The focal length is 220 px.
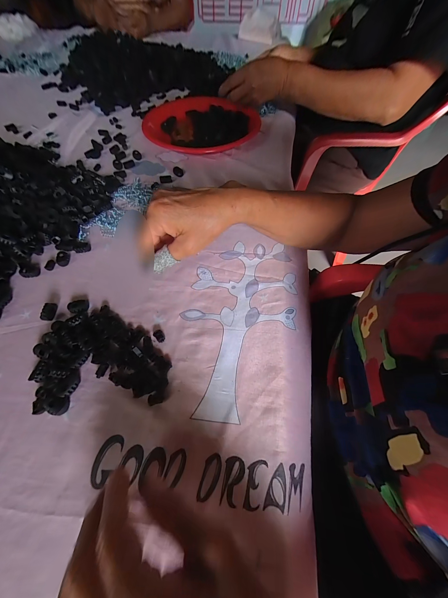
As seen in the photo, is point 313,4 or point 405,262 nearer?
point 405,262

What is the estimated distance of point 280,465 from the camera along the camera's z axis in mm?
203

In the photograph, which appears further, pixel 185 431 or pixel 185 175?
pixel 185 175

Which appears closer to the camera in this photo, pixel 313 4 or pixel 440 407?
pixel 440 407

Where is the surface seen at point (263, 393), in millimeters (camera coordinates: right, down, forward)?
(41, 99, 235)

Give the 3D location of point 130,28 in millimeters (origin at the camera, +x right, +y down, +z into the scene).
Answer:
(-380, -1098, 911)

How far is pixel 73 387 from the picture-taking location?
23.4 cm

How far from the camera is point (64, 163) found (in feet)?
1.46

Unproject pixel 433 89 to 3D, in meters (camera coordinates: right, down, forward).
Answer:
(0.430, -0.429, 0.461)

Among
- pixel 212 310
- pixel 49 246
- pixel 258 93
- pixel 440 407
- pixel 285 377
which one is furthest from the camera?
pixel 258 93

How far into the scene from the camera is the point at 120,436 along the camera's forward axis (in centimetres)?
21.6

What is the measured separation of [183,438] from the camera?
0.21 meters

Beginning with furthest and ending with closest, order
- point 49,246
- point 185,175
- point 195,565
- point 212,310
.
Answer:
point 185,175 → point 49,246 → point 212,310 → point 195,565

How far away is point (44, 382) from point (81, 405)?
48 millimetres

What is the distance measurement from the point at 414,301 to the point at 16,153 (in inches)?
24.68

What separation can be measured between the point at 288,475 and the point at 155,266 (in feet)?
0.85

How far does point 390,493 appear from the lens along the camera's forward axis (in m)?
0.19

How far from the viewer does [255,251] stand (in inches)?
13.27

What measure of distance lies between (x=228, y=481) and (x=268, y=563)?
0.191 ft

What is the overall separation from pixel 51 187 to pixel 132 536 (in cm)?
44.4

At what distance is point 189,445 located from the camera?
0.697ft

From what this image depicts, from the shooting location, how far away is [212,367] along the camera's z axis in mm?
249

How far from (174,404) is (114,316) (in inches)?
5.12
